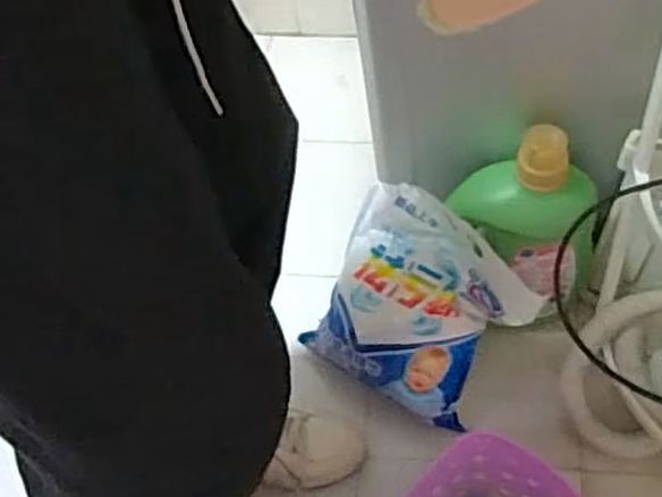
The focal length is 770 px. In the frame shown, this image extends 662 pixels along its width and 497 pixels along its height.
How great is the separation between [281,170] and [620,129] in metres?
0.416

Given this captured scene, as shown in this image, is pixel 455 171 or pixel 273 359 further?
pixel 455 171

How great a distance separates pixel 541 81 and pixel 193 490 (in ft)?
2.037

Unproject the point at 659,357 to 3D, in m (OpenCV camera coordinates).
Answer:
(0.457, 0.151, 1.019)

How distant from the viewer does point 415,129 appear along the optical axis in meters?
1.009

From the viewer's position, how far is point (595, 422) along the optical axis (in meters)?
1.013

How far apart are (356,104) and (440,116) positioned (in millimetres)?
563

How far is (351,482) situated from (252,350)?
0.553 m

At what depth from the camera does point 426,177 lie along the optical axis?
1.038m

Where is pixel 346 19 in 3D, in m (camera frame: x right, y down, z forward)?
(0.036, -0.453, 1.582)

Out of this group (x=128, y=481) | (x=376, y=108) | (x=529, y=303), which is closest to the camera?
(x=128, y=481)

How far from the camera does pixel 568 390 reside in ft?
3.272

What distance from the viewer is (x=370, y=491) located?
1.038 meters

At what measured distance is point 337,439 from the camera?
3.458 ft

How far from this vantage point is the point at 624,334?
981 mm

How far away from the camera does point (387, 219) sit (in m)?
1.050

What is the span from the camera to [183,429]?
53.5 cm

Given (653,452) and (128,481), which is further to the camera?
(653,452)

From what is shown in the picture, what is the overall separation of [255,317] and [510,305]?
0.459m

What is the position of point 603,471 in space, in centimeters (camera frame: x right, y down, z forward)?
(36.8, 30.0, 98.6)

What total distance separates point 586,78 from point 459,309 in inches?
12.74

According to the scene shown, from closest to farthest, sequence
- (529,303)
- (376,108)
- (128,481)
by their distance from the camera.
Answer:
(128,481) → (529,303) → (376,108)

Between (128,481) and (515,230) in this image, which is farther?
(515,230)
